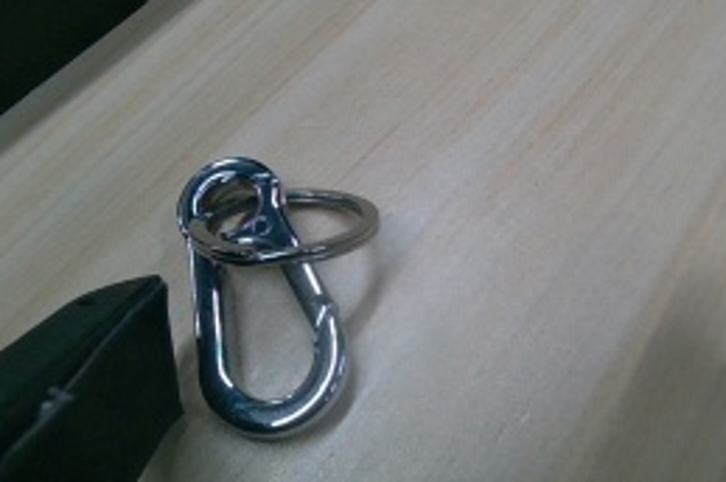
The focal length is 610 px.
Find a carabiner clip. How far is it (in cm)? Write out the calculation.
Location: (234, 189)
Opposite edges: (234, 423), (283, 190)
Span in the image = sqrt((283 - 234)^2 + (423 - 190)^2) = 238 px
Real span ≈ 4.2 cm
Distance = focal length * real span / span in the image = 610 * 4.2 / 238 = 10.8 cm
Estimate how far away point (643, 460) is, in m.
0.094
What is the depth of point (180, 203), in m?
0.107
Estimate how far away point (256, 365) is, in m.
0.099
